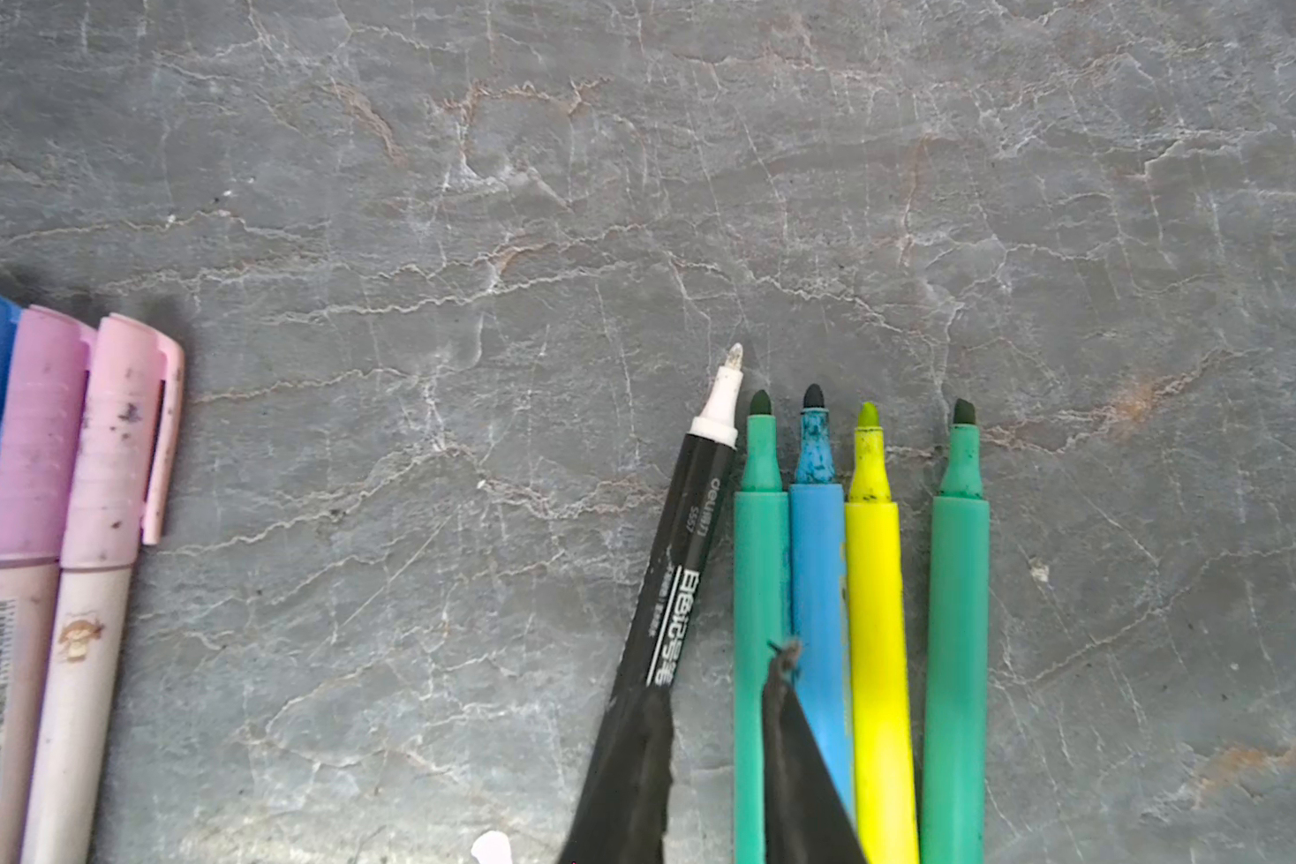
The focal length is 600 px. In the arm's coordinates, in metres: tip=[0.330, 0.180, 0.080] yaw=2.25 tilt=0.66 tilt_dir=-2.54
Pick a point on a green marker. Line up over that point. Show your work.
Green marker: pixel (958, 627)
Going straight down, the gripper lands at: (692, 640)
Offset right in the image: about 0.069 m
Offset up in the image: about 0.002 m
Image right, in the arm's axes = (cos(yaw), sin(yaw)) = (cos(2.25), sin(2.25)) = (-0.628, 0.778)
Image up, in the arm's axes = (-sin(yaw), cos(yaw)) = (-0.778, -0.628)
Move = offset right * image right + offset up * image up = 0.069 * (-0.628, 0.778) + 0.002 * (-0.778, -0.628) = (-0.045, 0.052) m
New position = tip + move = (0.330, 0.180) + (-0.045, 0.052) = (0.285, 0.232) m
Distance to move = sqrt((-0.045)^2 + 0.052^2) = 0.069 m
Lined up before the move (within 0.02 m)? 0.069 >= 0.02, so no
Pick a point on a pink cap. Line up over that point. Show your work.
Pink cap: pixel (122, 476)
Going straight down, the gripper lands at: (692, 640)
Offset right in the image: about -0.140 m
Offset up in the image: about 0.038 m
Image right, in the arm's axes = (cos(yaw), sin(yaw)) = (cos(2.25), sin(2.25)) = (-0.628, 0.778)
Image up, in the arm's axes = (-sin(yaw), cos(yaw)) = (-0.778, -0.628)
Move = offset right * image right + offset up * image up = -0.140 * (-0.628, 0.778) + 0.038 * (-0.778, -0.628) = (0.058, -0.133) m
New position = tip + move = (0.330, 0.180) + (0.058, -0.133) = (0.388, 0.047) m
Distance to move = sqrt(0.058^2 + (-0.133)^2) = 0.145 m
Lined up before the move (within 0.02 m)? 0.145 >= 0.02, so no
